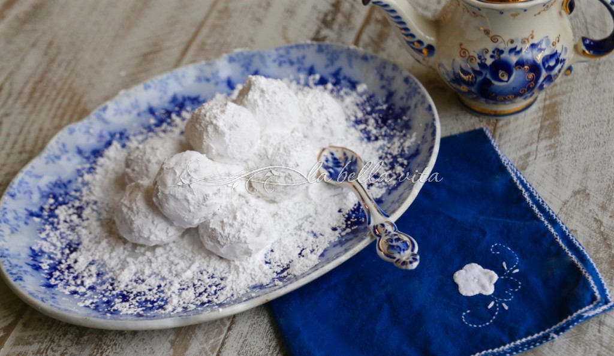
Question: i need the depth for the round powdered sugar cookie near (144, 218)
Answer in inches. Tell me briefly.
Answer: It's roughly 18.2 in from the lens.

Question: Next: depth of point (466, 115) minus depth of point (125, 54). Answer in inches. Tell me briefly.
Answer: Approximately -3.7 in.

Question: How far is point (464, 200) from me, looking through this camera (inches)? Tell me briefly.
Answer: I'd estimate 19.1 in.

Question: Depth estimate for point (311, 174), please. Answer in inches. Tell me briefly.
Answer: Its depth is about 19.0 in.

